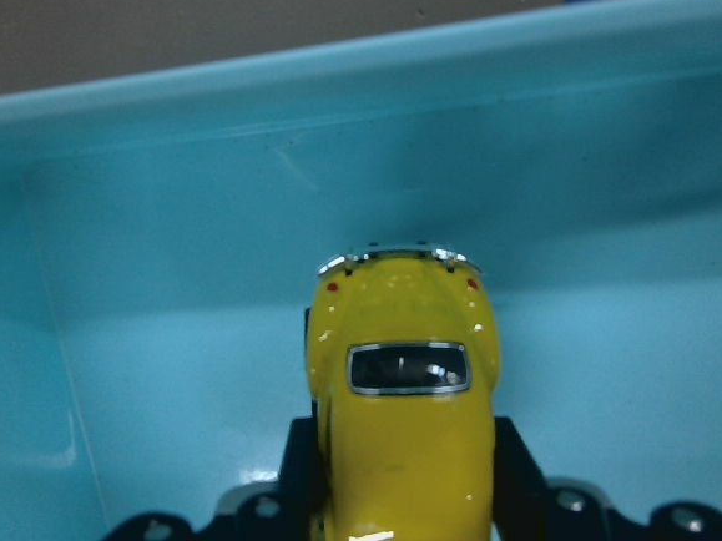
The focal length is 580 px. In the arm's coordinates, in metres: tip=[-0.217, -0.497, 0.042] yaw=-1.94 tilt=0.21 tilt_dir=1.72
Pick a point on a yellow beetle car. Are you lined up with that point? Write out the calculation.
Yellow beetle car: pixel (403, 347)
Going straight down, the gripper lands at: (414, 394)
Error right in the image ~ 0.002 m
Error up in the image ~ 0.039 m
Image right, in the arm's axes = (cos(yaw), sin(yaw)) = (cos(-1.94), sin(-1.94)) = (-0.361, -0.933)
Image up, in the arm's axes = (-sin(yaw), cos(yaw)) = (0.933, -0.361)
Move = error right * image right + error up * image up = 0.002 * (-0.361, -0.933) + 0.039 * (0.933, -0.361) = (0.036, -0.016) m
New position = tip + move = (-0.217, -0.497) + (0.036, -0.016) = (-0.181, -0.513) m
Distance to move = sqrt(0.036**2 + (-0.016)**2) = 0.039 m
Lined up (within 0.02 m)? 0.039 >= 0.02, so no
